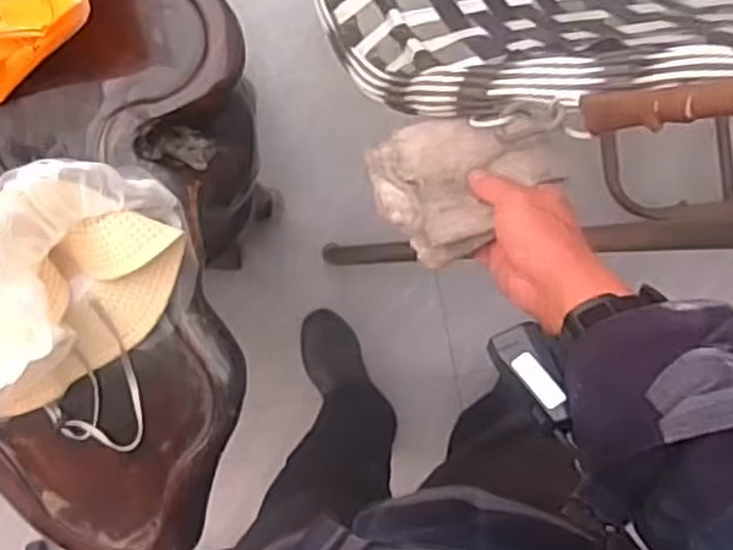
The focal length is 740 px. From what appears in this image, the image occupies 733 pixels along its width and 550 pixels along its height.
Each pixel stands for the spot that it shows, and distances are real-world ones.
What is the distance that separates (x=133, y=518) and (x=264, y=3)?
3.113 ft

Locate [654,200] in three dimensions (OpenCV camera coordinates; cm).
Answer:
(46.3, -12.4, 133.3)

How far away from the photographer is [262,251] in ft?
4.387

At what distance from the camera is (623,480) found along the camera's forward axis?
1.445 feet

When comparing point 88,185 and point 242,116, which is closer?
point 88,185

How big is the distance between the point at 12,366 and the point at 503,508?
0.428m

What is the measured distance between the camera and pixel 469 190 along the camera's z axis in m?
0.602

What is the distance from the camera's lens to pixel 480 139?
608mm

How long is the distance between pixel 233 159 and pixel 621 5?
0.408 meters

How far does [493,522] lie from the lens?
1.902ft

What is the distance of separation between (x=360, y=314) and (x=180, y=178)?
67.5cm

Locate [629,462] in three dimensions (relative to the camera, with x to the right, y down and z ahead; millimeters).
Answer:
(139, 102, 437)

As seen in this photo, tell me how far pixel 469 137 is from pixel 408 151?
5.9cm

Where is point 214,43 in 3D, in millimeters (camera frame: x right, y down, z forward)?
(-153, -231, 725)

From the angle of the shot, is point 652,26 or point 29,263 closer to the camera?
point 29,263

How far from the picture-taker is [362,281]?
4.462 feet

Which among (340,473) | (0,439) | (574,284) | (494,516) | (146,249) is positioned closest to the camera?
(574,284)

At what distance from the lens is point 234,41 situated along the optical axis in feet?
2.385

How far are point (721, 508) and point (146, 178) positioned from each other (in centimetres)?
52.2

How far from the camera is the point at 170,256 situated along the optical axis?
2.258 ft

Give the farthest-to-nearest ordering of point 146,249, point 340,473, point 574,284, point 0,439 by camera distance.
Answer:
point 340,473 > point 0,439 > point 146,249 > point 574,284

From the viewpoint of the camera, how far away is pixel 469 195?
1.973 ft

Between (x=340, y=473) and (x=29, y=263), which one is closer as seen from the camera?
(x=29, y=263)
